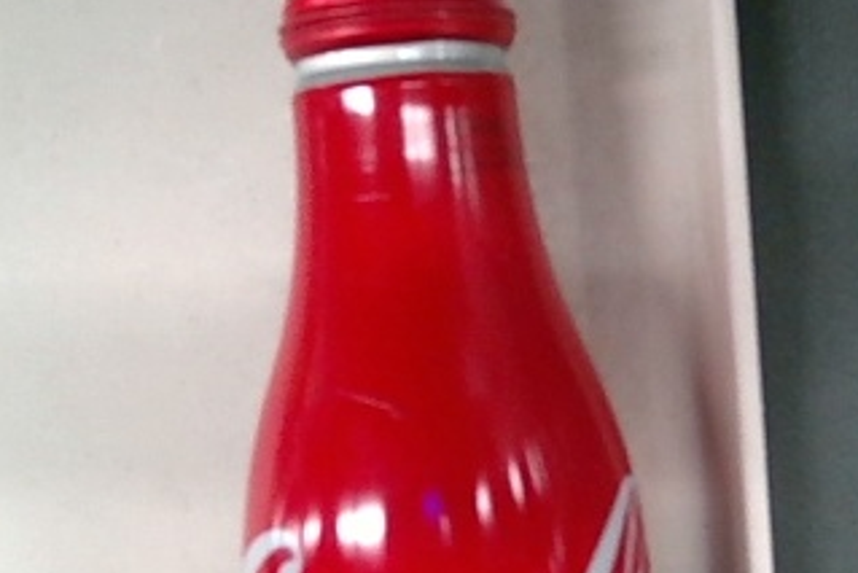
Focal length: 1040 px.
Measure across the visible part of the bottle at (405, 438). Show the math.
Physical size ≈ 4.1 cm
Edges: (257, 450), (616, 423)
Apparent size = √((616 − 257)² + (450 − 423)²) = 360 px
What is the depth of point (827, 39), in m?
0.148
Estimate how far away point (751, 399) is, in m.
0.152
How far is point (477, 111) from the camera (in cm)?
11.4
